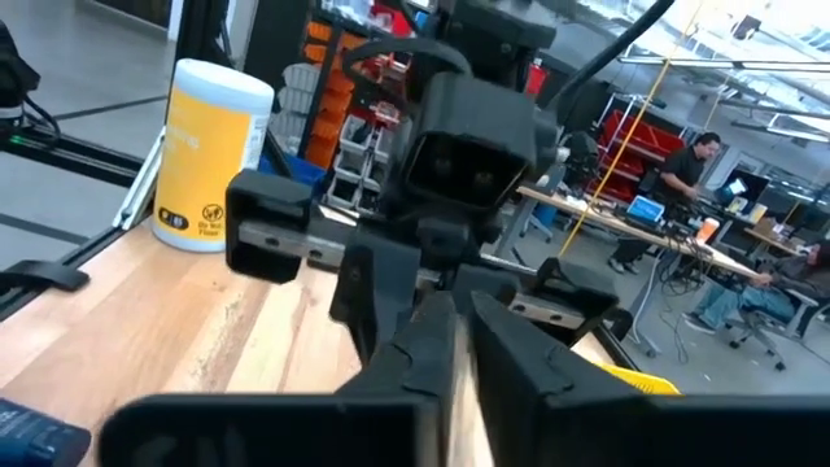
How long is a straight line from the fingertips to the yellow container at (209, 155)? -> 450mm
